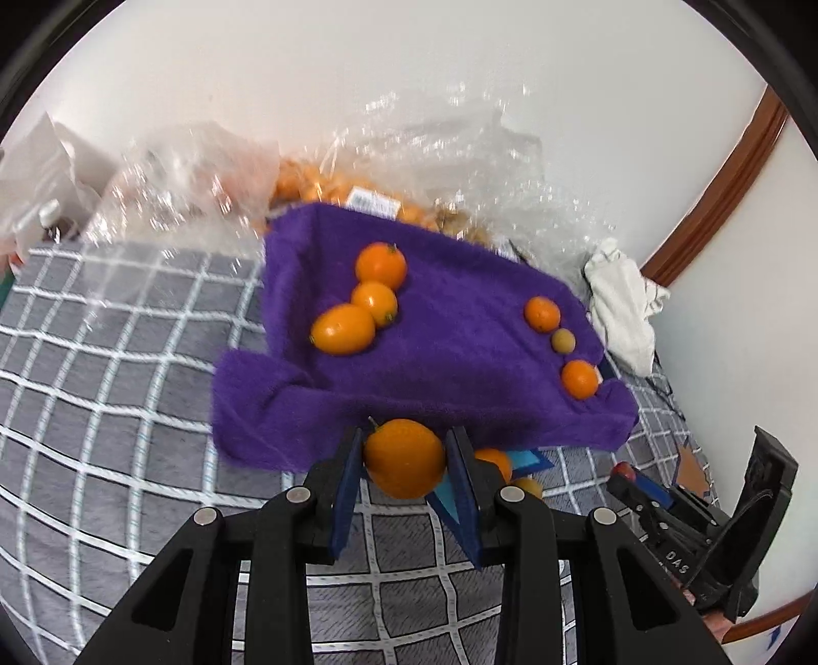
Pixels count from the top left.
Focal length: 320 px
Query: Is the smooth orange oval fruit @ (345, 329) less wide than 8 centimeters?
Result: yes
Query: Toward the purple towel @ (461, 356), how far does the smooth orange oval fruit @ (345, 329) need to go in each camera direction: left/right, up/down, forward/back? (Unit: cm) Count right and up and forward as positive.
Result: 8.3, -1.8, 6.1
